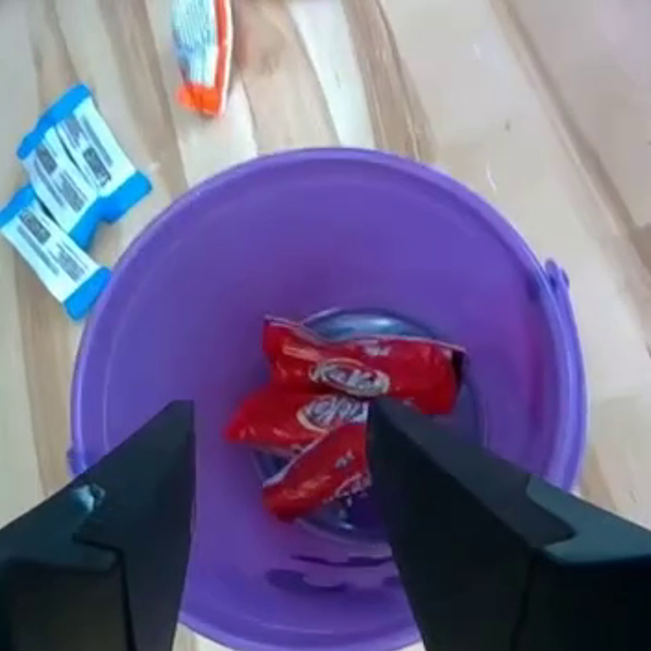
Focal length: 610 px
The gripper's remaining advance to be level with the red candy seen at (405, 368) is 13 centimeters.
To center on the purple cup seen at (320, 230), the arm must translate right.
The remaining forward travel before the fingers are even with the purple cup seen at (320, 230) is 12 centimeters.
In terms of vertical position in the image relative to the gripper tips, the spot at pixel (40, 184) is further up.
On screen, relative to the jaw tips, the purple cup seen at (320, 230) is higher.
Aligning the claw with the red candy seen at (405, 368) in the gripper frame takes 6 centimeters to the right and 5 centimeters down.
